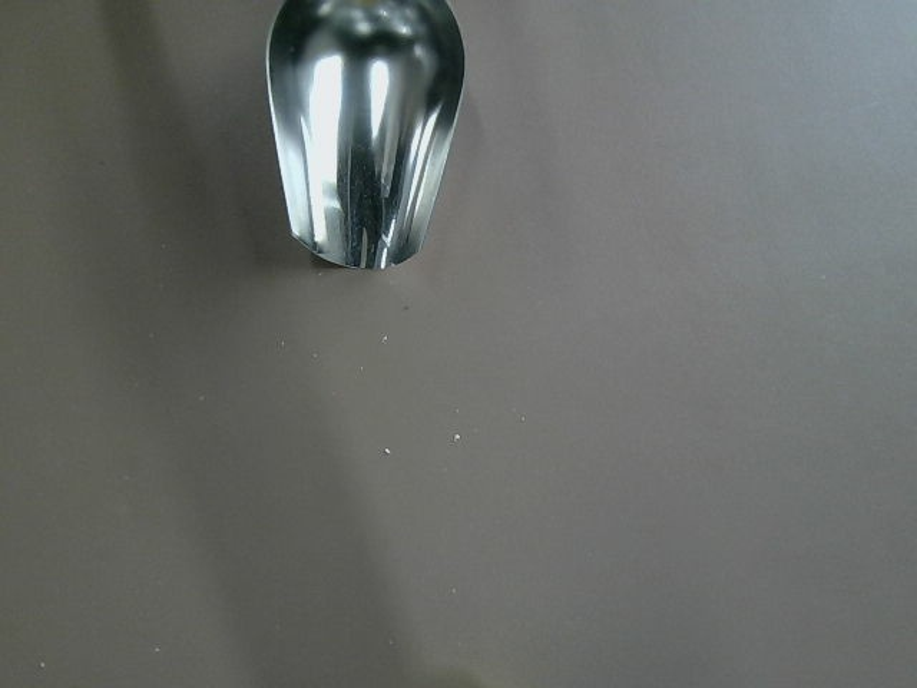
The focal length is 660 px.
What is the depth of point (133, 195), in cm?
35.9
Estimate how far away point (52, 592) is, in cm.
37.0
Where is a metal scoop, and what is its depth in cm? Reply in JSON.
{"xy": [367, 129], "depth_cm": 33.4}
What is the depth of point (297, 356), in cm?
36.5
